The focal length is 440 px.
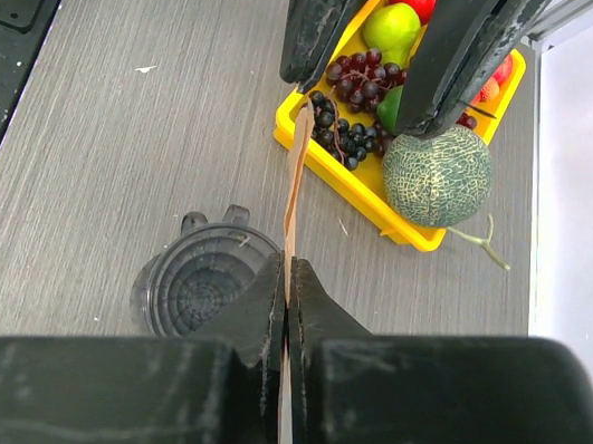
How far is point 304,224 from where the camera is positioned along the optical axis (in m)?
0.522

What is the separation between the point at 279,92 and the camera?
542 millimetres

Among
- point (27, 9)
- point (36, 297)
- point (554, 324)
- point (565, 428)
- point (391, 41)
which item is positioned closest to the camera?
point (565, 428)

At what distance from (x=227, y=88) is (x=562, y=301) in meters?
0.557

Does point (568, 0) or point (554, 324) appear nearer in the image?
point (554, 324)

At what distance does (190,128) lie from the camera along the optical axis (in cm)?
48.8

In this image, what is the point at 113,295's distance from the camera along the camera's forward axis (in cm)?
42.5

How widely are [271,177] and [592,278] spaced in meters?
0.469

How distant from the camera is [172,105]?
19.06 inches

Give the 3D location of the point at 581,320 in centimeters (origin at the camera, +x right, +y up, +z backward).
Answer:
(39.4, -13.7, -60.2)

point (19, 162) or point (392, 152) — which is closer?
point (19, 162)

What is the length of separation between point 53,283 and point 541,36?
883 mm

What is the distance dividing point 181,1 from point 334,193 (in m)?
0.294

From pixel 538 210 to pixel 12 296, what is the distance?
2.357ft

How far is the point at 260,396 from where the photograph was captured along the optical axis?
52mm

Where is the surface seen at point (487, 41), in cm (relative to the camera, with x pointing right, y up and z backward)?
(4.4, 4.1, -9.9)

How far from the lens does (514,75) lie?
0.637 m

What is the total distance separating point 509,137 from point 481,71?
679mm

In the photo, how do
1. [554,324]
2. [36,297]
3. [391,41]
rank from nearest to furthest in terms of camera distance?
[36,297]
[391,41]
[554,324]

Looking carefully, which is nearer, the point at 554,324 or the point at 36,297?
the point at 36,297

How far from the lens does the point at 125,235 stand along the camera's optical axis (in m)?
0.440

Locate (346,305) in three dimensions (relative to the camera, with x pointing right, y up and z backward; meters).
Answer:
(0.060, -0.099, -0.526)

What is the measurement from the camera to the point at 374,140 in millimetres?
558
